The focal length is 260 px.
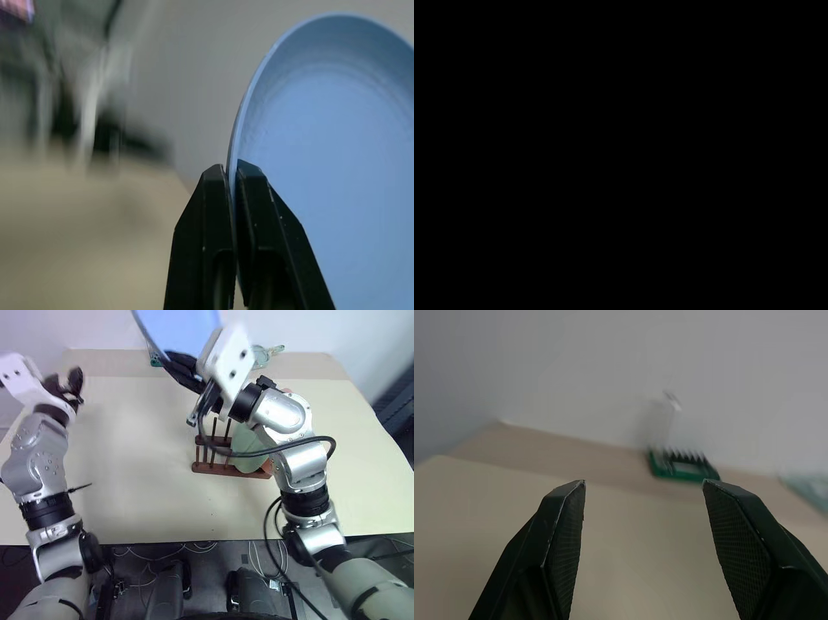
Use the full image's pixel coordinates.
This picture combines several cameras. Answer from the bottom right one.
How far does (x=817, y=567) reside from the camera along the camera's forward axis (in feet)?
0.194

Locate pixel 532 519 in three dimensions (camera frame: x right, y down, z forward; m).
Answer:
(-0.024, 0.015, 0.070)

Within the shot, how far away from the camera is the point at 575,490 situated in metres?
0.085

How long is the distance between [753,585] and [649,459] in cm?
51.7

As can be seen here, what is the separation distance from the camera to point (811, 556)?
0.201ft

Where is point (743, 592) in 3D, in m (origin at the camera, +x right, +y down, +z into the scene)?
(0.034, 0.035, 0.070)

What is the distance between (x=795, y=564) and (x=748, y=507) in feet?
0.059

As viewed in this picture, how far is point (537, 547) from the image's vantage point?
60mm

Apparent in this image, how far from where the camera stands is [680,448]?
0.624 meters

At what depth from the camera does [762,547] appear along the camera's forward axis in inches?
2.43

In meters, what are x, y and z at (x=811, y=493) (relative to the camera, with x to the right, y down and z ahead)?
(0.444, 0.062, 0.587)

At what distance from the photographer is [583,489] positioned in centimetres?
9.8

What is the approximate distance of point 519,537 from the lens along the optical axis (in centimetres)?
6.7

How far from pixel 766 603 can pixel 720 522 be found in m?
0.030

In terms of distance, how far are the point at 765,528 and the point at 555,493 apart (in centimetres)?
6.0

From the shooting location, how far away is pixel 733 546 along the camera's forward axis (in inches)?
2.99
